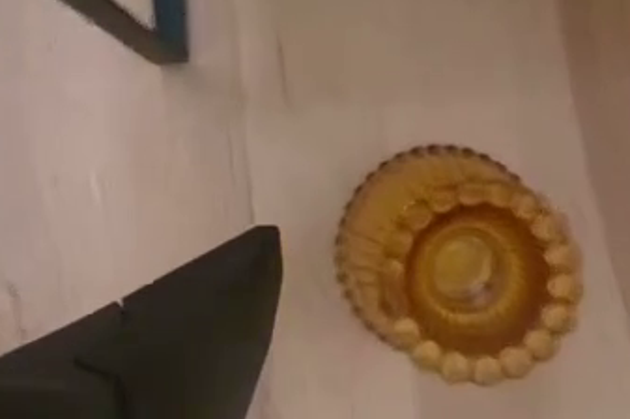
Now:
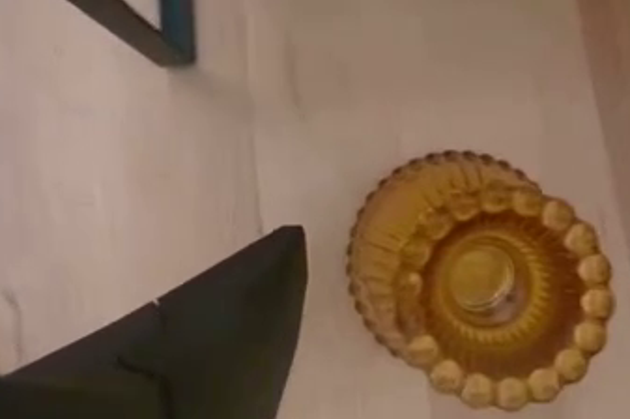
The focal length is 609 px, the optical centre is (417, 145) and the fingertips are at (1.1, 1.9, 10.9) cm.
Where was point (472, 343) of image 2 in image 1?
[451, 325]
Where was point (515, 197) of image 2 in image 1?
[490, 190]
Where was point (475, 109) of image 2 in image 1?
[458, 104]
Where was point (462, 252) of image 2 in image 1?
[444, 242]
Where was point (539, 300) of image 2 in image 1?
[514, 285]
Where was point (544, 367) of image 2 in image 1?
[517, 346]
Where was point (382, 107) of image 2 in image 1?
[369, 103]
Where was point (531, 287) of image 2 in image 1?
[507, 274]
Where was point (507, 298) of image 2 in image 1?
[485, 285]
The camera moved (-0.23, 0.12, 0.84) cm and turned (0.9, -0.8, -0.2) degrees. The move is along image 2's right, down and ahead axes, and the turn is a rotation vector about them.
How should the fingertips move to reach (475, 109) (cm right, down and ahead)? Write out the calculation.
In image 1: (458, 104)
Lens distortion: small
With the camera's turn undone = (458, 104) rotated by (-0.9, 0.8, 0.2) degrees = (467, 114)
Disparity in x = 467 - 475 = -8 px, too small to triangulate
Depth by eye ≈ 20.0 cm
Right of the camera = (x - centre x) × depth / focal length = (475 - 417) × 20.0 / 609 = 1.9 cm
Down from the camera = (y - centre y) × depth / focal length = (109 - 145) × 20.0 / 609 = -1.2 cm
Offset = (right, down, depth) - fingertips = (1.9, -1.2, 20.0) - (1.1, 1.9, 10.9) = (0.8, -3.1, 9.1) cm
Between the fingers? no
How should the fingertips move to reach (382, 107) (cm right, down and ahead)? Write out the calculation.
In image 1: (369, 103)
Lens distortion: small
With the camera's turn undone = (369, 103) rotated by (-0.9, 0.8, 0.2) degrees = (378, 112)
Disparity in y = 112 - 107 = 5 px, too small to triangulate
Depth by eye ≈ 19.9 cm
Right of the camera = (x - centre x) × depth / focal length = (382 - 417) × 19.9 / 609 = -1.1 cm
Down from the camera = (y - centre y) × depth / focal length = (107 - 145) × 19.9 / 609 = -1.2 cm
Offset = (right, down, depth) - fingertips = (-1.1, -1.2, 19.9) - (1.1, 1.9, 10.9) = (-2.2, -3.1, 9.0) cm
Between the fingers? no
